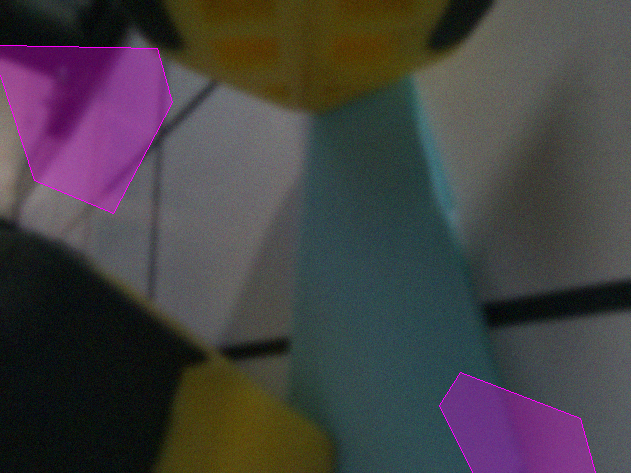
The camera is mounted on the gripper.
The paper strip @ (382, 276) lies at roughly 7.7 centimeters from the camera.
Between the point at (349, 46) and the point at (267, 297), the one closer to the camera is the point at (349, 46).
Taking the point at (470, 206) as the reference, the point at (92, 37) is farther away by 21.5 centimeters.
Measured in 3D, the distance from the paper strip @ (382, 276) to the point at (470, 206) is 2.1 centimeters.
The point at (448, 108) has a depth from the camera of 7.6 centimeters.
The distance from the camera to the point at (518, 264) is 6.1 centimeters.
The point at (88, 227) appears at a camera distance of 24.0 centimeters.
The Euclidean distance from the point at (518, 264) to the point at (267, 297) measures 6.3 centimeters.
